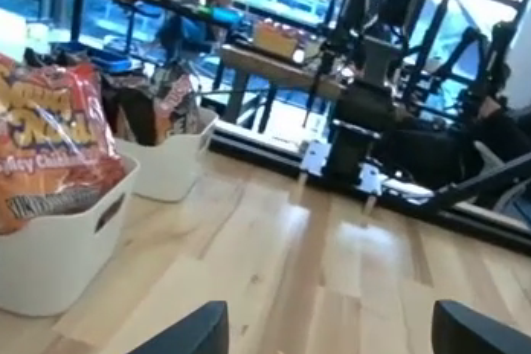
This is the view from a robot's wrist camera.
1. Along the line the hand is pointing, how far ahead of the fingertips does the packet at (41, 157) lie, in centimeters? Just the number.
20.9
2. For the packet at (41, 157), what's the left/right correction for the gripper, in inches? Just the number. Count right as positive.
-6.4
